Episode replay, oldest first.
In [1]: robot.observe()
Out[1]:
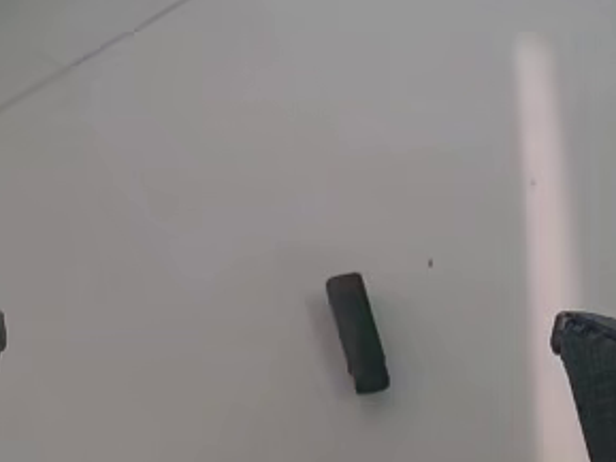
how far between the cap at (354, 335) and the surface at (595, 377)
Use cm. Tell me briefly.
Just about 12.5 centimeters.
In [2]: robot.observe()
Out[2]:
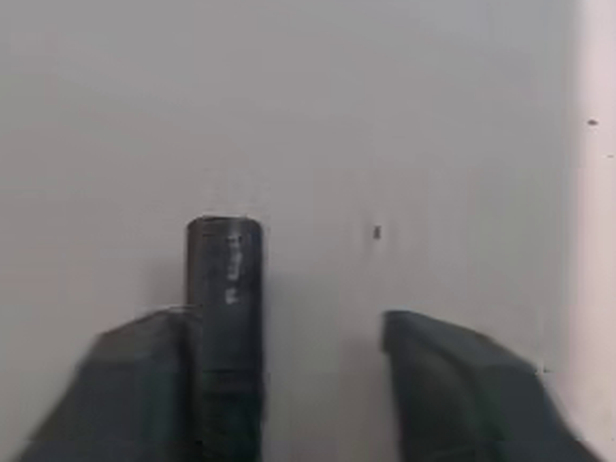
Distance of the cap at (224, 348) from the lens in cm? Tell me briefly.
It's roughly 9.0 centimeters from the lens.
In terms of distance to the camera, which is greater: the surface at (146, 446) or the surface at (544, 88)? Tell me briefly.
It would be the surface at (544, 88).
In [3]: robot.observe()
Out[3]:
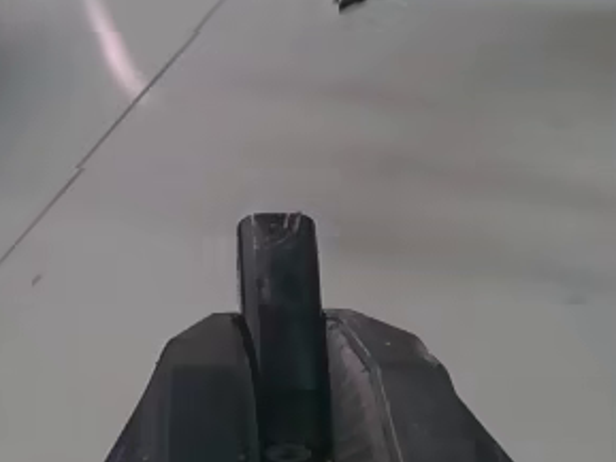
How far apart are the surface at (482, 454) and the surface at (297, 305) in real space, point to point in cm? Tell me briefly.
It comes to 3.2 centimeters.
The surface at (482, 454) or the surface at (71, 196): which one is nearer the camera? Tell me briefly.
That would be the surface at (482, 454).
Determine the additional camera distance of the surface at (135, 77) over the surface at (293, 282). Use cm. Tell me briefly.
About 29.9 centimeters further away.
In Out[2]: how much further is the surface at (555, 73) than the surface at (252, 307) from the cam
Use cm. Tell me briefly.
By about 4.8 centimeters.
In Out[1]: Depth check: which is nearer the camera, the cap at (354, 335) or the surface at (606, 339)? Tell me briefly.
Should be the surface at (606, 339).
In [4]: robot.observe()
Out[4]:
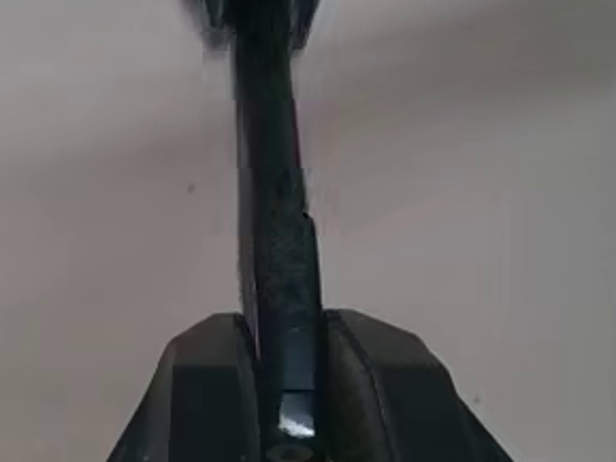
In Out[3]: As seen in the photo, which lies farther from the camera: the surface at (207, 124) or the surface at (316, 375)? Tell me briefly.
The surface at (207, 124) sits farther back.
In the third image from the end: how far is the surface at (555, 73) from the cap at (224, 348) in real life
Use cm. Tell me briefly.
About 8.2 centimeters.
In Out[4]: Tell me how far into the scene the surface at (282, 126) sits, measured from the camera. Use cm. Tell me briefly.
Estimated at 11.2 centimeters.
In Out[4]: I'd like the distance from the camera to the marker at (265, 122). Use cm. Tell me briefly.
About 11.2 centimeters.
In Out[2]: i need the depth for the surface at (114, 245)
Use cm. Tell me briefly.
Its depth is about 11.6 centimeters.
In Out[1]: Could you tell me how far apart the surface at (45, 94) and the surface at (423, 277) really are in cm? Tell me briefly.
Straight line: 15.8 centimeters.
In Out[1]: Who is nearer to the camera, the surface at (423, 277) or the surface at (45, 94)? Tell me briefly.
The surface at (423, 277) is closer.
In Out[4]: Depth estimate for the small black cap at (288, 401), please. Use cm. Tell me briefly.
Somewhere near 9.3 centimeters.
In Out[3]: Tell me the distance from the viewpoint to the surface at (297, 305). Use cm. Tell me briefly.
I'd estimate 9.7 centimeters.
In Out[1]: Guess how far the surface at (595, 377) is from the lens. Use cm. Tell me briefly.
The surface at (595, 377) sits about 9.8 centimeters away.
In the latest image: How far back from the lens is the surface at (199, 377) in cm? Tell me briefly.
It's roughly 8.0 centimeters from the lens.
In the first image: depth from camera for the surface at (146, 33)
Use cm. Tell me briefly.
Roughly 32.4 centimeters from the viewpoint.
